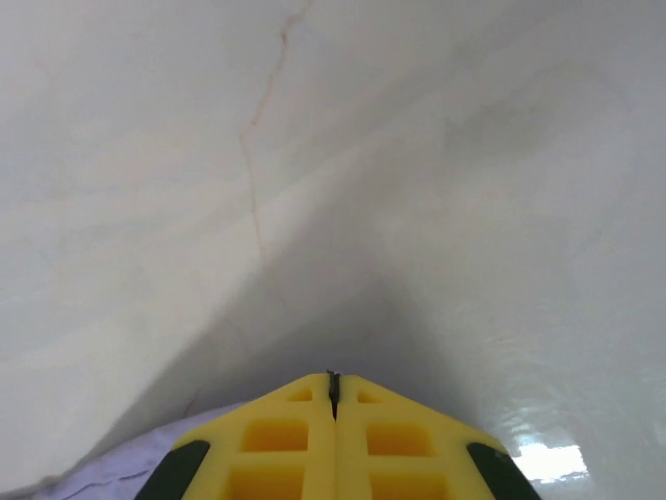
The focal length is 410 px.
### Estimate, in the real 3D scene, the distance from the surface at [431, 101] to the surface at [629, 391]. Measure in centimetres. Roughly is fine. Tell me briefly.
Approximately 11 centimeters.

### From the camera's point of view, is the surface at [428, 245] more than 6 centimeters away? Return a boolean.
true

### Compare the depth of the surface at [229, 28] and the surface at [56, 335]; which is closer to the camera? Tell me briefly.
Going with the surface at [229, 28].

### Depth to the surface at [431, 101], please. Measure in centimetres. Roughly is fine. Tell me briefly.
I'd estimate 12 centimeters.

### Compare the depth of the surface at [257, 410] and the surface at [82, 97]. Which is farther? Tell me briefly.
That would be the surface at [82, 97].

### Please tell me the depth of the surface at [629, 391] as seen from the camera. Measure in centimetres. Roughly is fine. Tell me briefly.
Its depth is about 12 centimeters.

